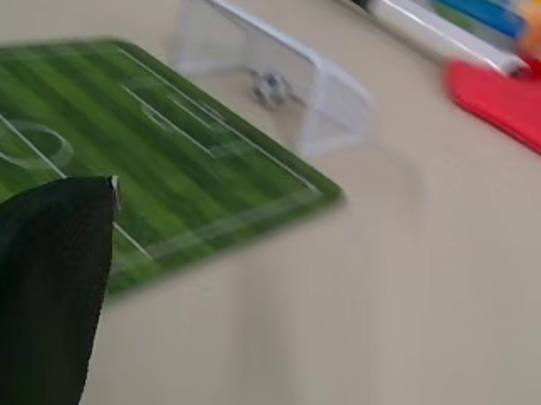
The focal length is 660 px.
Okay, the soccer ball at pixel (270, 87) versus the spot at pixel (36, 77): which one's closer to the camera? The spot at pixel (36, 77)
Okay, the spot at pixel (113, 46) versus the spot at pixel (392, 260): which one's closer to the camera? The spot at pixel (392, 260)
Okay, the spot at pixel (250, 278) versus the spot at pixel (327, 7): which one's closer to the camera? The spot at pixel (250, 278)
